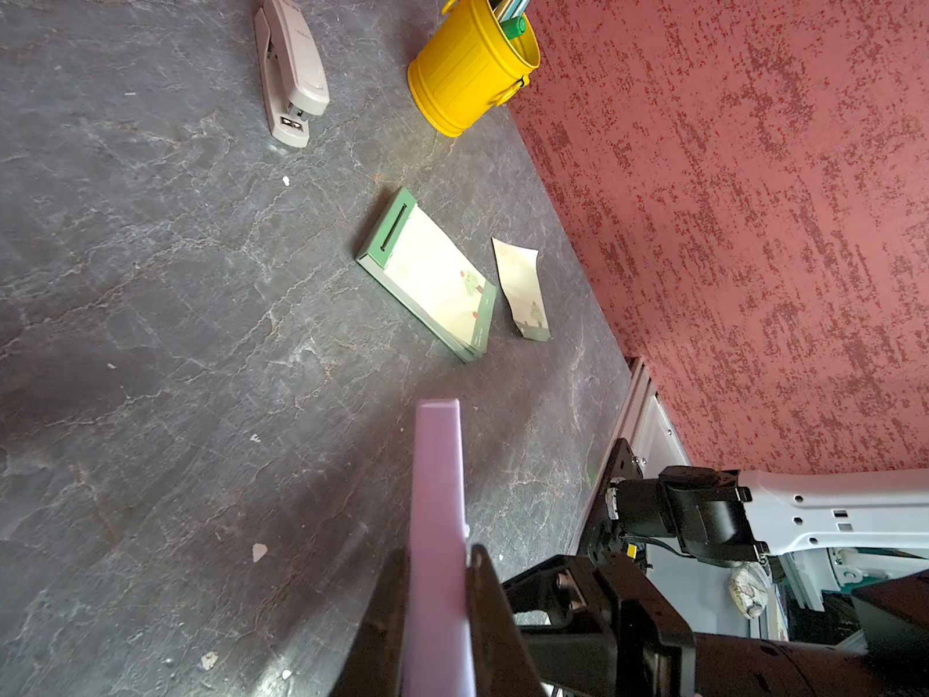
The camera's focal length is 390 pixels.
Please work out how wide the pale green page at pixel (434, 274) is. around 10.4cm
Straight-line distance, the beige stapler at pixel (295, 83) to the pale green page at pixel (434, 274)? around 17.4cm
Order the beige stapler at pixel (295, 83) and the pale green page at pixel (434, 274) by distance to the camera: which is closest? the beige stapler
